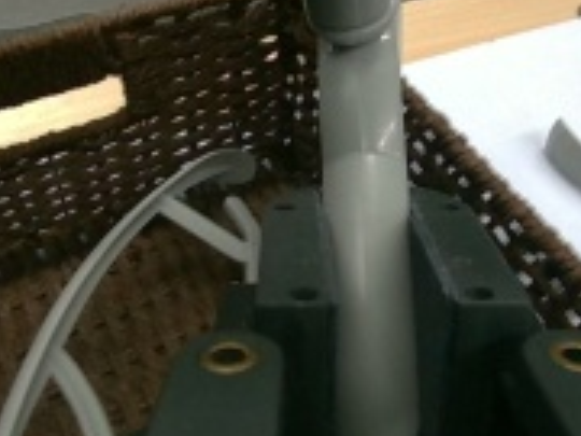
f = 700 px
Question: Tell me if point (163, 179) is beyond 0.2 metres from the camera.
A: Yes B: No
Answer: A

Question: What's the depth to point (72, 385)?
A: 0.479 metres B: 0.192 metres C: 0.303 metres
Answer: C

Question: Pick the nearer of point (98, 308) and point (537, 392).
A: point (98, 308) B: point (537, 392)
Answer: B

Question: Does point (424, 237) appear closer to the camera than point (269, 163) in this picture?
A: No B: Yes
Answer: B

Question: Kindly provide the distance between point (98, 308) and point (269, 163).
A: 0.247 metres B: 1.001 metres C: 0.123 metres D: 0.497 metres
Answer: C

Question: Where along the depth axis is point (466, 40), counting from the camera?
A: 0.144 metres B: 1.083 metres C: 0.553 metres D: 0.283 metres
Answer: C

